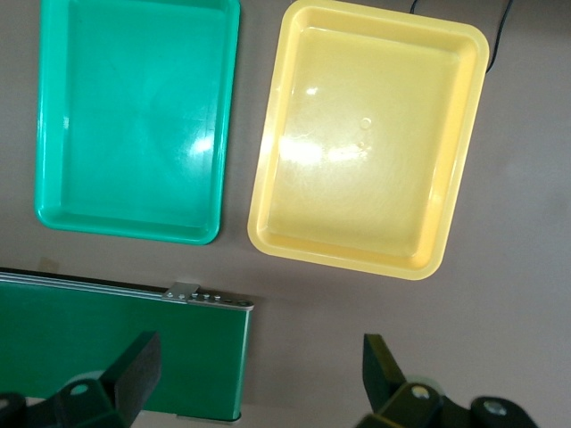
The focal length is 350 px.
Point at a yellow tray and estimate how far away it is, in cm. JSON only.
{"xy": [366, 144], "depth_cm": 47.2}
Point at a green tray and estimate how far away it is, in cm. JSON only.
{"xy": [135, 117], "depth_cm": 47.4}
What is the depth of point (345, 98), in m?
0.467
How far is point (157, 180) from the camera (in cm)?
48.3
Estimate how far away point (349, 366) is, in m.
0.508
